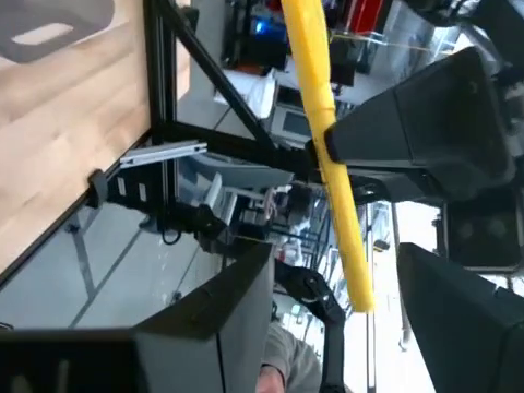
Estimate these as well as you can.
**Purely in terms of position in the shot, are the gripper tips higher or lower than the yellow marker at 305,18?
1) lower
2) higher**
1) lower

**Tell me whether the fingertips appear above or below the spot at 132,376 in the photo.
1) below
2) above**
2) above

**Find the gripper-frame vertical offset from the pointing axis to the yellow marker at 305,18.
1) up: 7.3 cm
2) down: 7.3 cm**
1) up: 7.3 cm

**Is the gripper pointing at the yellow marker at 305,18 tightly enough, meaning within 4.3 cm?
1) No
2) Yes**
1) No

